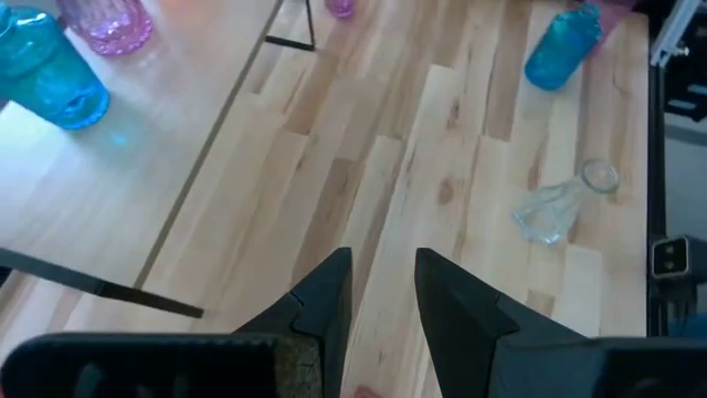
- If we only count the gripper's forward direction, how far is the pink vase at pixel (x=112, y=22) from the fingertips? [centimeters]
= 27.3
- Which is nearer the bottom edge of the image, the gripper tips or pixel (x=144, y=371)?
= pixel (x=144, y=371)
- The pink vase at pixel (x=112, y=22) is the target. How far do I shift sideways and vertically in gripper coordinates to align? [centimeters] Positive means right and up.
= (-24.0, 10.1)
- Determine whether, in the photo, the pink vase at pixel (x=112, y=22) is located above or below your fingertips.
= above
